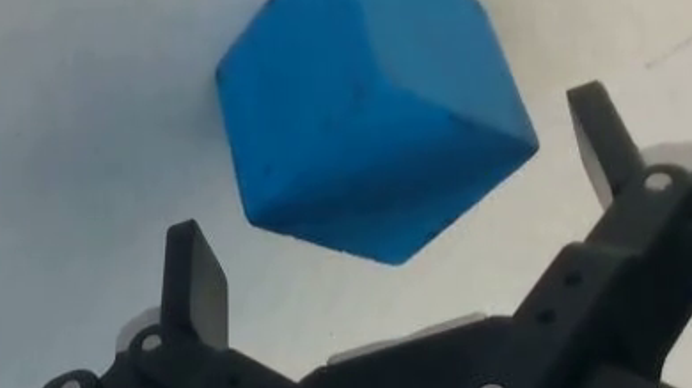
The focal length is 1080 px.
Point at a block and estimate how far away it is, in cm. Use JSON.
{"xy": [371, 100], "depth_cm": 21.5}
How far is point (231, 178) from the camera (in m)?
0.305
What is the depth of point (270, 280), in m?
0.352
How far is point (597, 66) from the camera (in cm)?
29.0
